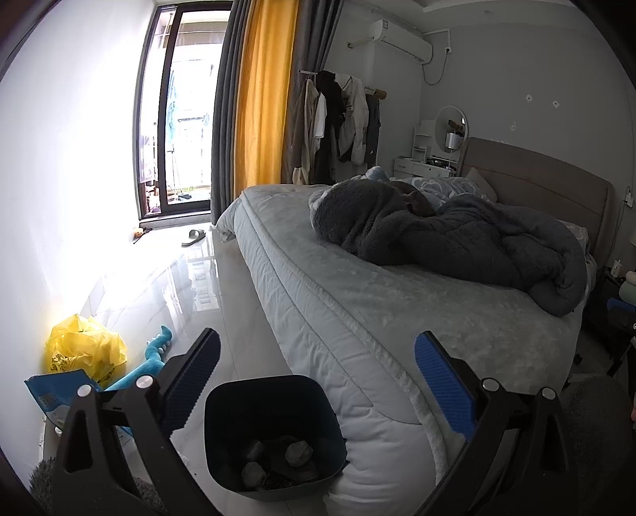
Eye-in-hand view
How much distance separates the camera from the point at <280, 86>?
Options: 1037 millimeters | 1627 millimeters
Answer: 1627 millimeters
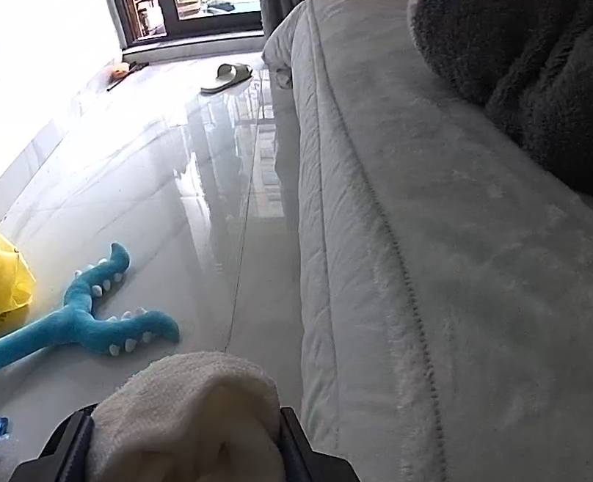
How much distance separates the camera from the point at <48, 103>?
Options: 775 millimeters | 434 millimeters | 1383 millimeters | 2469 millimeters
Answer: 1383 millimeters
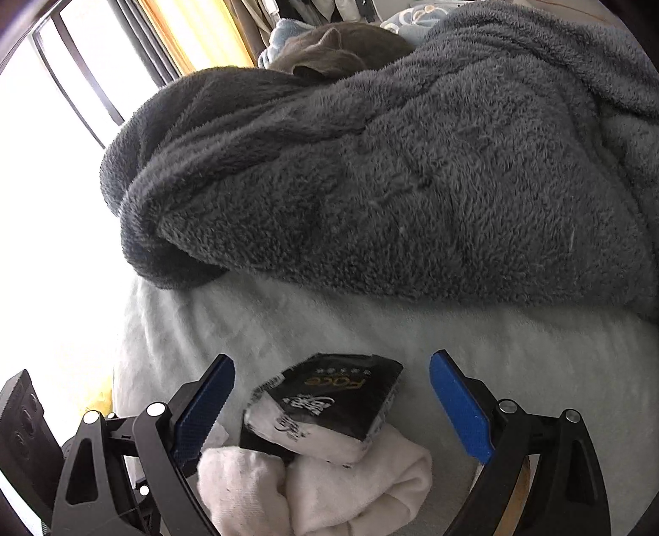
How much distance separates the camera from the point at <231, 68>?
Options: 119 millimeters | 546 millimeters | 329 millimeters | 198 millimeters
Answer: 198 millimeters
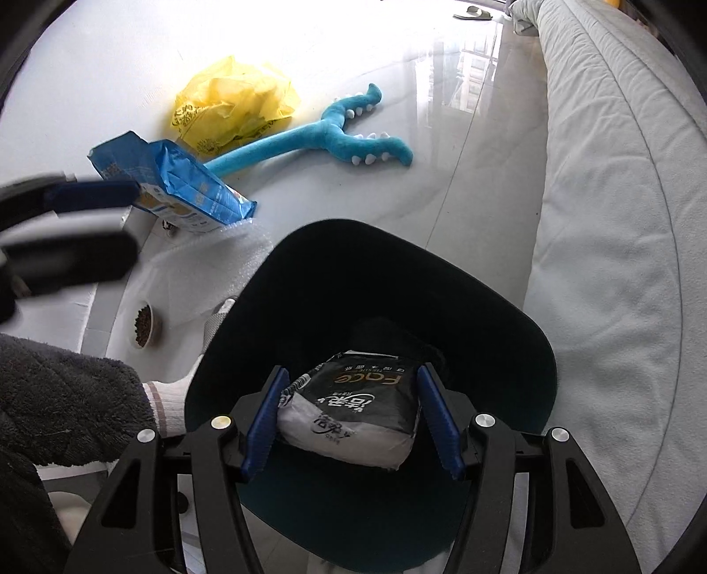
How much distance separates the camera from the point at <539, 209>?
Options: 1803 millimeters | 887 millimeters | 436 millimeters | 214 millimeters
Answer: 436 millimeters
